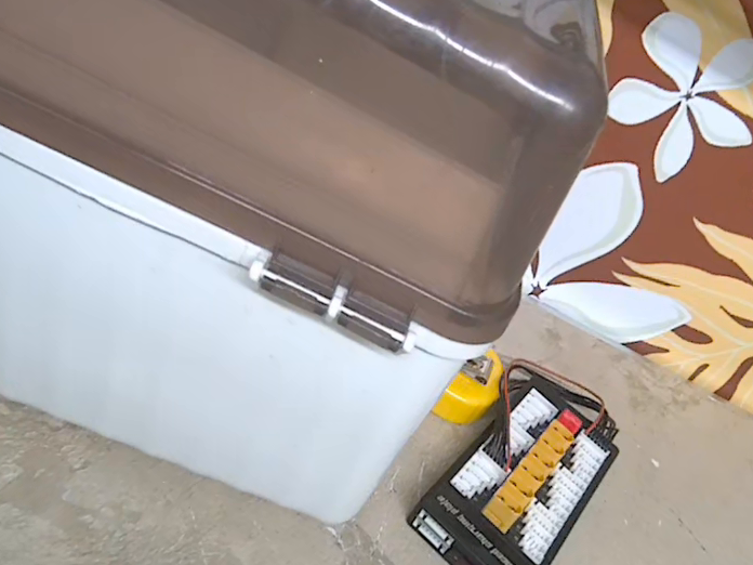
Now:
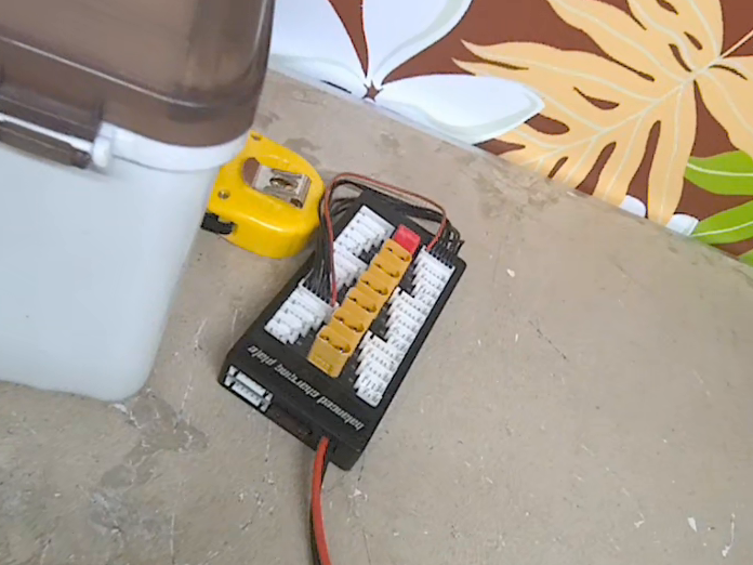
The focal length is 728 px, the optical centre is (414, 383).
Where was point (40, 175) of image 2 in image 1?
[351, 351]
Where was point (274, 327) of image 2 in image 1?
[457, 482]
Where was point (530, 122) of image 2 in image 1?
[676, 331]
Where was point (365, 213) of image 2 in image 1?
[534, 395]
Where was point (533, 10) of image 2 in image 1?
[690, 240]
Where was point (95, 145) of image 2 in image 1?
[406, 337]
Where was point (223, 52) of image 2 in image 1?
[489, 279]
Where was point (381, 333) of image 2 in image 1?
[544, 501]
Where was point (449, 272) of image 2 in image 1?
[604, 455]
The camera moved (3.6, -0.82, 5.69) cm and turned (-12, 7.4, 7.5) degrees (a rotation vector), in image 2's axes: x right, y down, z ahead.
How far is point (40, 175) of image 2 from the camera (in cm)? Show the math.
Match in image 1: (351, 351)
Lens distortion: small, but non-square pixels can throw off triangulation
Depth ≈ 18.3 cm
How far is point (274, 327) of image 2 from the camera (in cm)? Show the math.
Match in image 1: (457, 482)
Lens distortion: small
Corrected for the turn = (457, 482) rotated by (12, -7.4, -7.5) degrees = (365, 329)
Disparity in x = 365 − 274 = 91 px
Pixels from centre = 365 − 414 = -49 px
Depth = (focal length × move right − pixels from centre × move ahead) / disparity = (728 × 3.6 − (-49) × 5.69) / 91 = (2620.8 − (-278.81)) / 91 = 2899.61 / 91 = 31.9 cm
